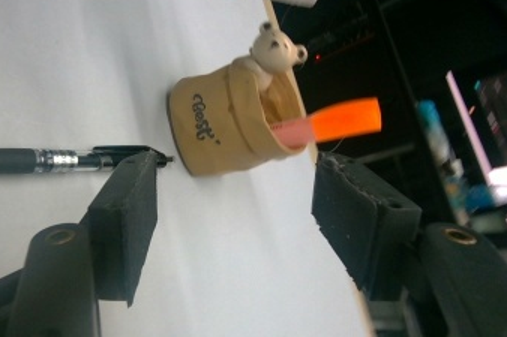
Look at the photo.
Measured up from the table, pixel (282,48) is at ten centimetres.
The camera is sixteen centimetres above the table.
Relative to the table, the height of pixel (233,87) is six centimetres.
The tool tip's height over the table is ten centimetres.
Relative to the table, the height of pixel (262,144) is seven centimetres.
